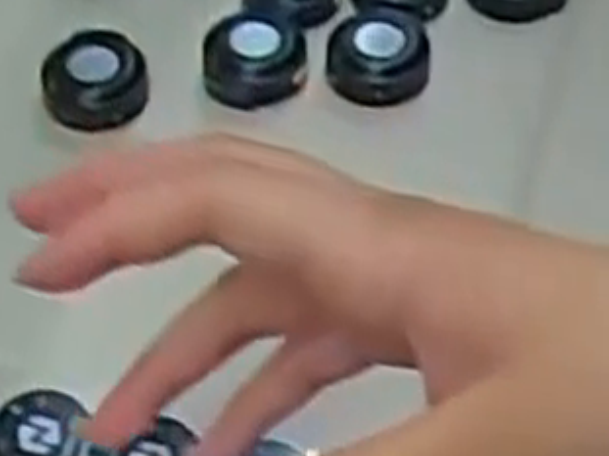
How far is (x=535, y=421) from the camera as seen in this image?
0.25 meters

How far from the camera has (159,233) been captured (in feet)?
0.86

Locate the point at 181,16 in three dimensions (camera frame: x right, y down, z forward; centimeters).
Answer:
(-3.7, -6.2, 45.2)

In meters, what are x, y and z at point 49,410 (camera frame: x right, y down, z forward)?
(-0.061, 0.044, 0.363)

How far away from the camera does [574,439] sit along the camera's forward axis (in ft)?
0.81

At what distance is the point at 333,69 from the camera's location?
0.43 meters

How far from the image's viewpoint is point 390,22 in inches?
16.87

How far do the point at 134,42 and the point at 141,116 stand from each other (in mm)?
27

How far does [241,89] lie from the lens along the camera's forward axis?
423 millimetres

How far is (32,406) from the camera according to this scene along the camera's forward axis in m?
0.36

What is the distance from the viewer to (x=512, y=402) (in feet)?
0.81

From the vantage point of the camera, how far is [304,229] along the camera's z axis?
25.8 centimetres

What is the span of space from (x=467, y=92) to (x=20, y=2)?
0.461 feet

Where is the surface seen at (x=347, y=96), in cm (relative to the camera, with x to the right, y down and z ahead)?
(1.2, -3.7, 43.1)
